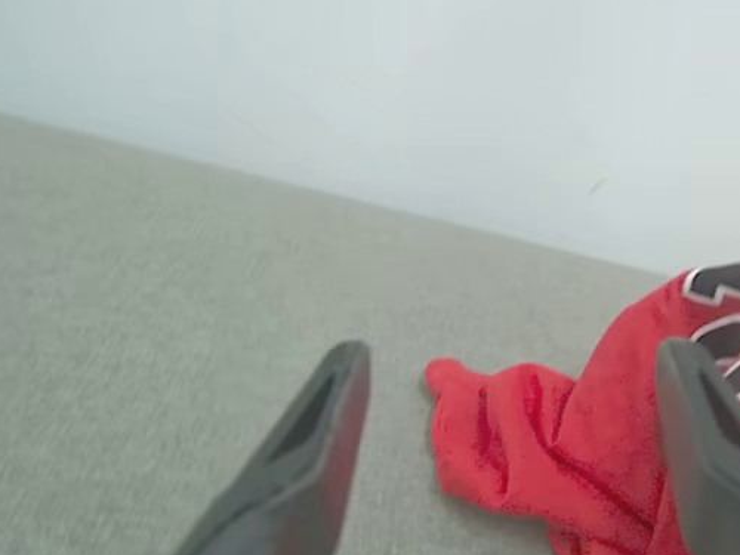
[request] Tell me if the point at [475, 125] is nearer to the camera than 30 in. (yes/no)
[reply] yes
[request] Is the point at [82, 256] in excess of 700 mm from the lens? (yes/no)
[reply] no
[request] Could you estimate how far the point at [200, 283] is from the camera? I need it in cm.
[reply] approximately 33.2 cm
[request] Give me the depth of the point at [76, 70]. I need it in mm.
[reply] approximately 598 mm
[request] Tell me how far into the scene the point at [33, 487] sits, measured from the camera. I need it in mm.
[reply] approximately 229 mm
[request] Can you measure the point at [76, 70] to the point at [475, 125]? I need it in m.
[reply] approximately 0.308 m
